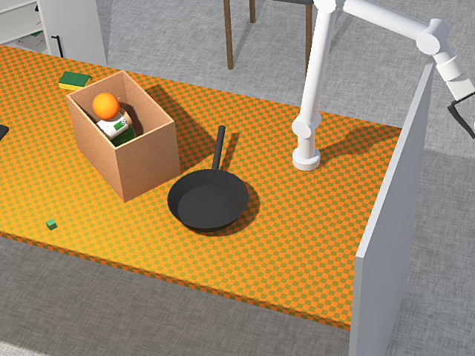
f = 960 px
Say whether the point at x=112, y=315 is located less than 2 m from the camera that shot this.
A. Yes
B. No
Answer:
B
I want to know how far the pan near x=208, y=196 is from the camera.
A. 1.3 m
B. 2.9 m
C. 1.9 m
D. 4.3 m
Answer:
B
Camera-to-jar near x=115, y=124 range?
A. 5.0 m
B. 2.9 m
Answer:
B
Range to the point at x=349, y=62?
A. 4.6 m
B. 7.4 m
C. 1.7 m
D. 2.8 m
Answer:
A
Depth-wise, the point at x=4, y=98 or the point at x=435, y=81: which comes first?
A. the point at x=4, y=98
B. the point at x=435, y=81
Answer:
A
